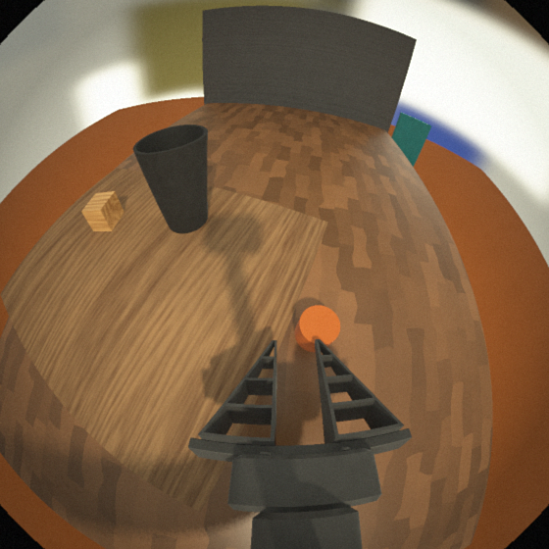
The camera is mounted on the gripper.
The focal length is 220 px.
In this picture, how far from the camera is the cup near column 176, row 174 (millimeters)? 156
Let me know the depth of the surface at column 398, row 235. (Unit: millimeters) 252
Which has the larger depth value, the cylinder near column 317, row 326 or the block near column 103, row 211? block
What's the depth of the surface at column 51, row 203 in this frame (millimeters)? 1327
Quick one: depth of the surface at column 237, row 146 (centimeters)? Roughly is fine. 35
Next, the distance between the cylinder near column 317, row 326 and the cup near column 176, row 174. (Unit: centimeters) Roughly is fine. 16
